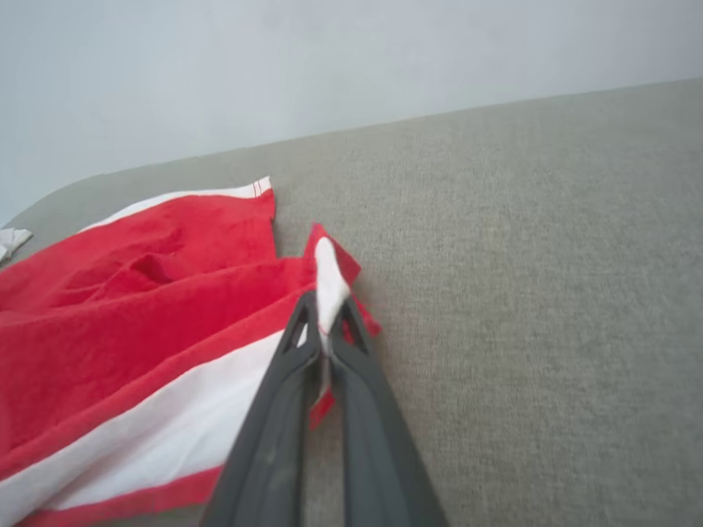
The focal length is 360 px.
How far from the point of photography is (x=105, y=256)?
0.709ft

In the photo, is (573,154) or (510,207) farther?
(573,154)

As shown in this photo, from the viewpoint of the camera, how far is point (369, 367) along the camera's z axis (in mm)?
77

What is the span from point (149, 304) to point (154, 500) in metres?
0.08

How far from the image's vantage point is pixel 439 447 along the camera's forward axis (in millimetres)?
134

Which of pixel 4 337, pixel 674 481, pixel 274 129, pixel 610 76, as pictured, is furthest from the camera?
pixel 274 129

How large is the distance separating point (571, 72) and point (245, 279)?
478 millimetres

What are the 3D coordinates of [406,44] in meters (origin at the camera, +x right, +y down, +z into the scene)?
(0.070, -0.276, 0.449)

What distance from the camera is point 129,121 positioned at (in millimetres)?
603

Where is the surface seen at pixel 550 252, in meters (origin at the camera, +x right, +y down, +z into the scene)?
(0.100, -0.006, 0.183)

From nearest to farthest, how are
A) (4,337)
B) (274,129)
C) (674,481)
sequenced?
(674,481) → (4,337) → (274,129)

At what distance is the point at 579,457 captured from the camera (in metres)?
0.12

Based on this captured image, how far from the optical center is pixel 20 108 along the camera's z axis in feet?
2.07

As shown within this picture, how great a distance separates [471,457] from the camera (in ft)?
0.43

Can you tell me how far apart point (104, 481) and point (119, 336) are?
0.06 m

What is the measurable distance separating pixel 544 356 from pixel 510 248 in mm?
62

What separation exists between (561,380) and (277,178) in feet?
0.83

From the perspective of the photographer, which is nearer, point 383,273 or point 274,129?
point 383,273

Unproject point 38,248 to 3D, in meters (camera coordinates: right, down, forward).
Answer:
(-0.308, -0.015, 0.335)

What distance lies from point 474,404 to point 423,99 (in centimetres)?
44.9

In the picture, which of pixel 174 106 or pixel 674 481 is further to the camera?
pixel 174 106

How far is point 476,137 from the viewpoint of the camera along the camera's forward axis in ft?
0.94

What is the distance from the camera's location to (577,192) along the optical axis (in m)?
0.21
